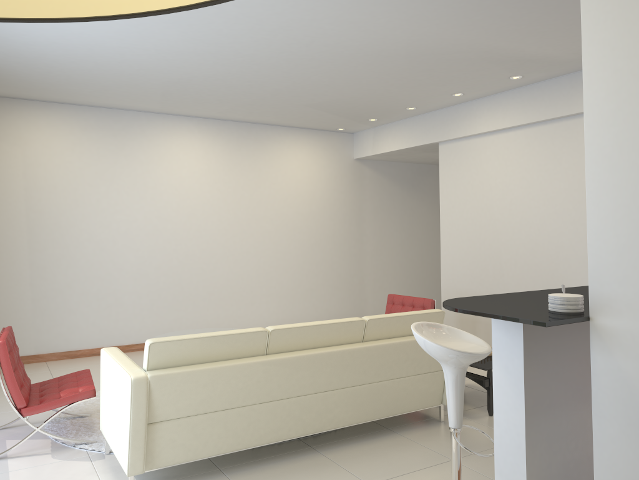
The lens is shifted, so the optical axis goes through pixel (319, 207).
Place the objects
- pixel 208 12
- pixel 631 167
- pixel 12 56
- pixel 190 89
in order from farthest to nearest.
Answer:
pixel 190 89 > pixel 12 56 > pixel 208 12 > pixel 631 167

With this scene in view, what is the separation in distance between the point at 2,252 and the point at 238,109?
335cm

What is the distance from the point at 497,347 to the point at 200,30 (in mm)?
3318

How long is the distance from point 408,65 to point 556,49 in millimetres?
1355

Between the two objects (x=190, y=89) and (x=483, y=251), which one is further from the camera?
(x=483, y=251)

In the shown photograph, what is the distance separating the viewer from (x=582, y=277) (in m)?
5.74

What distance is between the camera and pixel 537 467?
2646mm

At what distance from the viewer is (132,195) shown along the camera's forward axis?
734cm

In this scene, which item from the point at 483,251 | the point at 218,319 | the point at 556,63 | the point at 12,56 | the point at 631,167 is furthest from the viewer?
the point at 218,319

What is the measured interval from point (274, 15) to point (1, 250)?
459 cm

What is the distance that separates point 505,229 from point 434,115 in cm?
190

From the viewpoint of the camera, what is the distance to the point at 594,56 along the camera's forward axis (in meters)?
2.19

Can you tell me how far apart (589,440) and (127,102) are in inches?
241

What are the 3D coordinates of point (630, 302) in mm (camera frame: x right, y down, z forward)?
(1154, 354, 2050)

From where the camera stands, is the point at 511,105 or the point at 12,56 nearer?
the point at 12,56

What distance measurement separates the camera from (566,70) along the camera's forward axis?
5710mm

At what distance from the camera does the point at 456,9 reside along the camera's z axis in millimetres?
4101

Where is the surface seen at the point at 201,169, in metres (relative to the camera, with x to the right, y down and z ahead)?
(-1.68, -0.53, 7.84)

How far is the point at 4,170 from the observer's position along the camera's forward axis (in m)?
6.58

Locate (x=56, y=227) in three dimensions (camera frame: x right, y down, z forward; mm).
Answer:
(-3261, 246, 6849)

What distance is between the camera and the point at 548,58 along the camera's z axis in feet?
17.4

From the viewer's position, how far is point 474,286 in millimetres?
7004

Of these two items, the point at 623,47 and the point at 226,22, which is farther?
the point at 226,22
